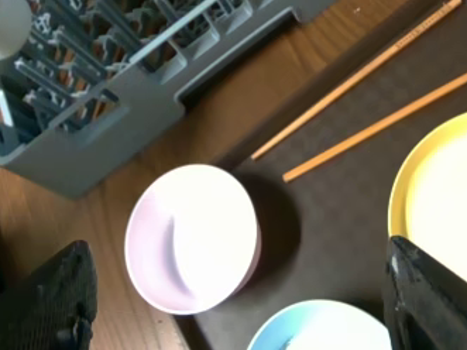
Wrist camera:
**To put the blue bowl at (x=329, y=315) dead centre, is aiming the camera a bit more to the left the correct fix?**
no

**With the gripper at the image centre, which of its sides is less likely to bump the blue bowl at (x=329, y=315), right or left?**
left

